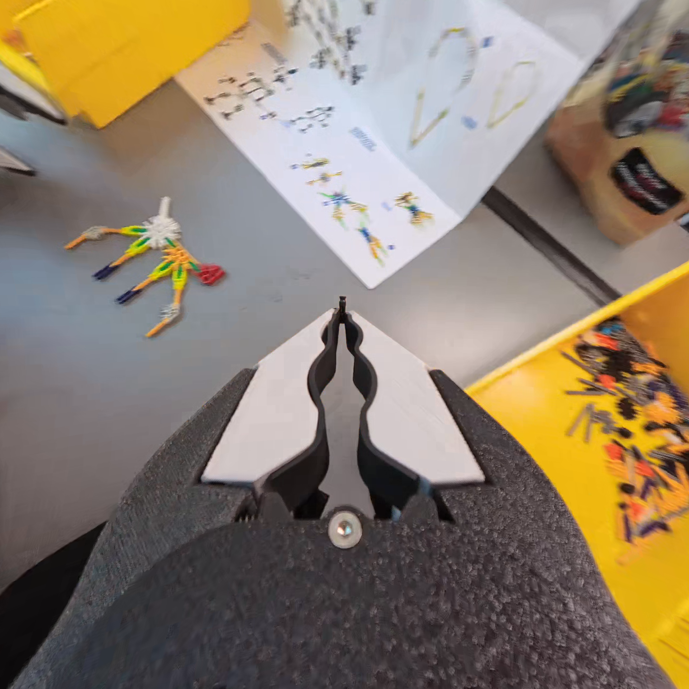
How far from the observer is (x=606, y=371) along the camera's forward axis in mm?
296

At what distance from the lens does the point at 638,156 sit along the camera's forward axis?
0.950ft

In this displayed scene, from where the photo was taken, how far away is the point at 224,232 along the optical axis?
1.028 ft

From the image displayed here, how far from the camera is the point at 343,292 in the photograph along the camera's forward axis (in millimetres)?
305

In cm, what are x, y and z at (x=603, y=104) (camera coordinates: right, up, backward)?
(27.8, 25.8, -31.0)

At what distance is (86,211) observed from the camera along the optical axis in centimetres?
30.6

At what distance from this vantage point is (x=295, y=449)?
0.230ft

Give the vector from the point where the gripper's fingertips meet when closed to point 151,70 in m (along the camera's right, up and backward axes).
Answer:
(-0.226, 0.307, -0.186)

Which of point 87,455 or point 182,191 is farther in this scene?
point 182,191

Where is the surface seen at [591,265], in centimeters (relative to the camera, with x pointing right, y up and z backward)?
(28.9, 9.2, -33.8)

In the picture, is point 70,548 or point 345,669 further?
point 70,548

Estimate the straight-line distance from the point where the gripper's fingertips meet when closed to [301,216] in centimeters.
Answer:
22.2

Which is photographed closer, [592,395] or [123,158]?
[592,395]

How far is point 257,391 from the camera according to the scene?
87 mm

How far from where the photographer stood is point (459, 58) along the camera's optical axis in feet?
0.884

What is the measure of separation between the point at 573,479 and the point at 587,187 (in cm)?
33.2

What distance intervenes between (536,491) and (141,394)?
302 mm

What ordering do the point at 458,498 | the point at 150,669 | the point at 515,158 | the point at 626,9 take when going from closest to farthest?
the point at 150,669 → the point at 458,498 → the point at 626,9 → the point at 515,158

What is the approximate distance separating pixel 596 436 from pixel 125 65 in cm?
62.2

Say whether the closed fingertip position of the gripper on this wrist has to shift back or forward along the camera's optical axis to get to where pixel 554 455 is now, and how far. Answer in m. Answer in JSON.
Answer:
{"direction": "forward", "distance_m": 0.119}

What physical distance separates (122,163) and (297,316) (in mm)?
270

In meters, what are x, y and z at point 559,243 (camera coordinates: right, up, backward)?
(0.256, 0.120, -0.344)

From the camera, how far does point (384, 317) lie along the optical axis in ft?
0.990

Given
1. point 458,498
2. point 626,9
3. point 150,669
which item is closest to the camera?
point 150,669

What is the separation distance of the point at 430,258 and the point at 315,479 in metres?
0.301

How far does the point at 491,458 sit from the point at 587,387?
30.6 cm

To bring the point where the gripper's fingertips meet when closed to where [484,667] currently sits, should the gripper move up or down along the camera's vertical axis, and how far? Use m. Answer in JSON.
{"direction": "down", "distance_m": 0.057}
